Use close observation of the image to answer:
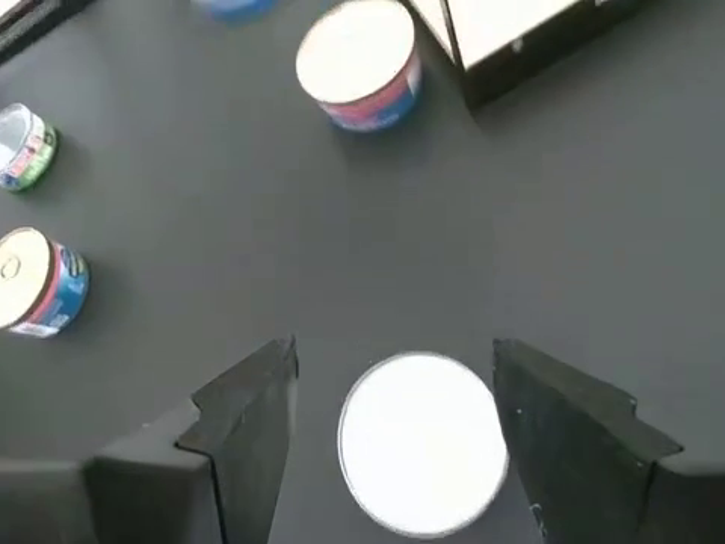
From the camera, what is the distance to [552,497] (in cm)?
8.1

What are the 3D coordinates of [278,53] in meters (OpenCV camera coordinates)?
(-0.073, -0.190, 0.426)

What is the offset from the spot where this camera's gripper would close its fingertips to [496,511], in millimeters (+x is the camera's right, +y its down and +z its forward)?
(59, 102, 139)

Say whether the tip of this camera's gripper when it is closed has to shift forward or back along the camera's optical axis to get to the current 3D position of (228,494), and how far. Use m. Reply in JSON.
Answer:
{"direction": "back", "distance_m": 0.044}

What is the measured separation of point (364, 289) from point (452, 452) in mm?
119

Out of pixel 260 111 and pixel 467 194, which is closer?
pixel 467 194

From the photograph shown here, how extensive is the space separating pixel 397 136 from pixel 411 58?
5.2 centimetres

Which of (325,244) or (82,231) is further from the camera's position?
(82,231)

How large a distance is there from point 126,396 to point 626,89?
39.5cm

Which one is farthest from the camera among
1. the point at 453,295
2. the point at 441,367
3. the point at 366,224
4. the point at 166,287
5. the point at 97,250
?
the point at 97,250

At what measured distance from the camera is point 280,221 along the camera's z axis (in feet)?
1.189

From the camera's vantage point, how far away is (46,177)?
49.3 cm

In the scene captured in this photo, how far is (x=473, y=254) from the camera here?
0.983 feet

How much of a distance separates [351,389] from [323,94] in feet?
0.637

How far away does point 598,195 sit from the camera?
0.284m

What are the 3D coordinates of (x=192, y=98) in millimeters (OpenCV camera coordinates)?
(-156, -159, 448)

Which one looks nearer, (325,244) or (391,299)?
(391,299)

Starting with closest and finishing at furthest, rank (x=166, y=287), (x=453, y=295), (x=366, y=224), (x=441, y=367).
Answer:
(x=441, y=367), (x=453, y=295), (x=366, y=224), (x=166, y=287)

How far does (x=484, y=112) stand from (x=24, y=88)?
55.0 cm

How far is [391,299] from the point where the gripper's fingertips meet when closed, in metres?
0.199

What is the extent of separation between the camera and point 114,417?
14.01 inches

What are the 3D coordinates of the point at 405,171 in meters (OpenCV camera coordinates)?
(0.029, -0.068, 0.337)

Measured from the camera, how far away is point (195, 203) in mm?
401

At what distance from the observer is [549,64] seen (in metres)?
0.320

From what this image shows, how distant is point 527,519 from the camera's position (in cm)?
24.2

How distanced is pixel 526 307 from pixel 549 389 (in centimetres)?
20.5

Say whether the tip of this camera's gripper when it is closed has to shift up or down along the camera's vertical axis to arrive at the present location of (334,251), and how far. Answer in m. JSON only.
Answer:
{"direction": "up", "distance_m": 0.033}
